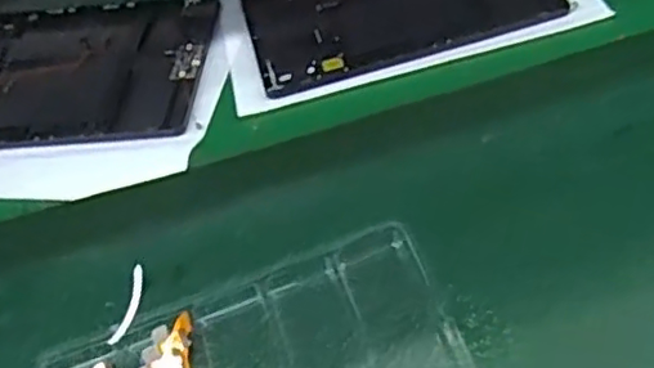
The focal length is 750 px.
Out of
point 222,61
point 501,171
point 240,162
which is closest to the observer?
point 501,171

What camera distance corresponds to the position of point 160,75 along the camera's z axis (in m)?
0.59

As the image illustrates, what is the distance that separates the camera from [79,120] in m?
0.58

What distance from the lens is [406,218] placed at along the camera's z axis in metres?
0.45

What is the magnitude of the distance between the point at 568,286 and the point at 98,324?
0.27 meters

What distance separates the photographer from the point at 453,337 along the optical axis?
399 millimetres

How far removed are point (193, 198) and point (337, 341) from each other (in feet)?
0.48

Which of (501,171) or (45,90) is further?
(45,90)

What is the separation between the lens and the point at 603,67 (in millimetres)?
496

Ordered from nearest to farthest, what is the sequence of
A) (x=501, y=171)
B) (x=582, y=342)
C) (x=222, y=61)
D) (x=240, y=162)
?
1. (x=582, y=342)
2. (x=501, y=171)
3. (x=240, y=162)
4. (x=222, y=61)

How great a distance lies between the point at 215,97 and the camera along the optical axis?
56.5 centimetres

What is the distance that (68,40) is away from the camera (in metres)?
0.65

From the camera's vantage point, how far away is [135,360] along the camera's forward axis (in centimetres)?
42.2

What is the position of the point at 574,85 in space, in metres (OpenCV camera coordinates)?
(0.168, -0.067, 0.494)

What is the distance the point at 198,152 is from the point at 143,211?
5.9 centimetres

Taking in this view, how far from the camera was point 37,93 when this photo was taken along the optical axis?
1.996 feet

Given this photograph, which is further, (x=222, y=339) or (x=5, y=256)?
(x=5, y=256)

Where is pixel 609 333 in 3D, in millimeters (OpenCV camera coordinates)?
(152, 81, 390)

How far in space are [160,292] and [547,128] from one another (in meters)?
0.26

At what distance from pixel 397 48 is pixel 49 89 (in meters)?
0.27

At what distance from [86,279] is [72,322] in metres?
0.03

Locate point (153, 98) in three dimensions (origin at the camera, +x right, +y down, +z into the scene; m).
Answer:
(-0.128, -0.064, 0.575)
